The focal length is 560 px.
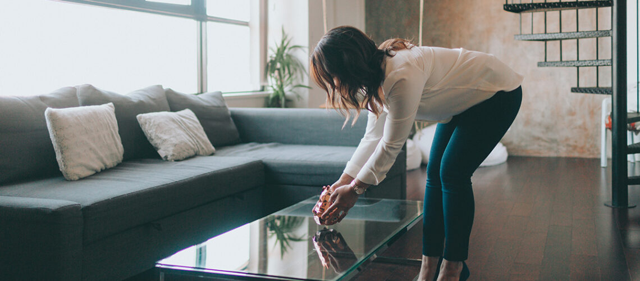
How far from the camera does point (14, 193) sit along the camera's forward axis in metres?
2.11

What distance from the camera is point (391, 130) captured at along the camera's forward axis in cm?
156

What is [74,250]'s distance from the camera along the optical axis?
1.83m

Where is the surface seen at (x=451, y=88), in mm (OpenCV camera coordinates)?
(384, -152, 1652)

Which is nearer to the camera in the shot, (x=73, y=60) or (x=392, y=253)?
(x=392, y=253)

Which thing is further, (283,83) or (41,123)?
(283,83)

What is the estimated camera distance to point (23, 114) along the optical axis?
2.46 m

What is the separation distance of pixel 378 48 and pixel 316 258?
0.62 metres

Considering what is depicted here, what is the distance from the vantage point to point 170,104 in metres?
3.49

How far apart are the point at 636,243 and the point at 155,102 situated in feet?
8.71

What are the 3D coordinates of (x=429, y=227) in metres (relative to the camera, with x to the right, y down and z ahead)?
(0.36, 0.29, 1.87)

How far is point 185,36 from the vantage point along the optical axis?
4488mm

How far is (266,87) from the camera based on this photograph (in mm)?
5566

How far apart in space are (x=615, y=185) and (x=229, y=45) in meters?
3.30

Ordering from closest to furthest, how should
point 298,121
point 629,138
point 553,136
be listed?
point 298,121 → point 629,138 → point 553,136

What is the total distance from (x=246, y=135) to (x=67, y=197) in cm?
199

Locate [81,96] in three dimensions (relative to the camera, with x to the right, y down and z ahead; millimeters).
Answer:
(-1201, -221, 2834)

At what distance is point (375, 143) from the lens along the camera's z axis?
1.85 meters

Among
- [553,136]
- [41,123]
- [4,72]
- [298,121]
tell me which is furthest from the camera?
[553,136]

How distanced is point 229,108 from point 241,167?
1.36 meters

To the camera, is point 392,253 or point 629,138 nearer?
point 392,253

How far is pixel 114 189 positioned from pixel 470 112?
4.42 feet

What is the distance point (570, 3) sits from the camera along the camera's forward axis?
4473mm
